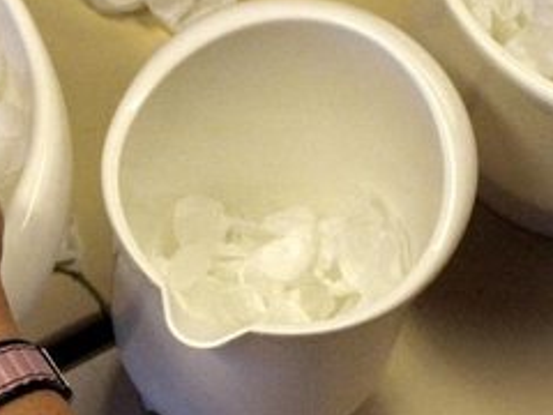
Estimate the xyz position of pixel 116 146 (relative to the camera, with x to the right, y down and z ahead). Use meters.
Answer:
(-0.06, -0.02, 0.56)

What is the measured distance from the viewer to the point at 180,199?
2.06 feet

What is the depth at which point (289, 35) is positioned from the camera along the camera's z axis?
1.96ft

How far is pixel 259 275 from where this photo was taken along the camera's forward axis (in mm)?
617

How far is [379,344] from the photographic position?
0.55 meters

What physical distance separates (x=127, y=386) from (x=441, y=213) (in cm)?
18

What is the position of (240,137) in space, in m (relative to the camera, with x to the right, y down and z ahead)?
(-0.02, -0.03, 0.64)

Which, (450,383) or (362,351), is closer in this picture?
(362,351)

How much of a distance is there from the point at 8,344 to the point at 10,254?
0.07m

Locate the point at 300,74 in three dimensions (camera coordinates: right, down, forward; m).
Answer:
(0.01, -0.05, 0.62)

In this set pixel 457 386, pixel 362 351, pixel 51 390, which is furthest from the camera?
pixel 457 386

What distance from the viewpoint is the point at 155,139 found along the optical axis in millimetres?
603

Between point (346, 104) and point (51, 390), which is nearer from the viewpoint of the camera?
point (51, 390)

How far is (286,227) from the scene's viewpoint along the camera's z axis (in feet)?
2.10

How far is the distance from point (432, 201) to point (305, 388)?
9 cm

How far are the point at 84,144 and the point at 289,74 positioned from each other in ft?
0.42

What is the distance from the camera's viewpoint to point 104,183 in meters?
0.55

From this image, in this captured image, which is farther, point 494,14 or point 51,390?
point 494,14

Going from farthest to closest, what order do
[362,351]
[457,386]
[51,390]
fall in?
[457,386] → [362,351] → [51,390]

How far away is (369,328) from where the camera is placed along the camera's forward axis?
0.53 meters

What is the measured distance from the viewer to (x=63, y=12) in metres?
0.73

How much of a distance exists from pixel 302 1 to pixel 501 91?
0.09m

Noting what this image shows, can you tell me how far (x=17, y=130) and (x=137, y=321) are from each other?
8 cm
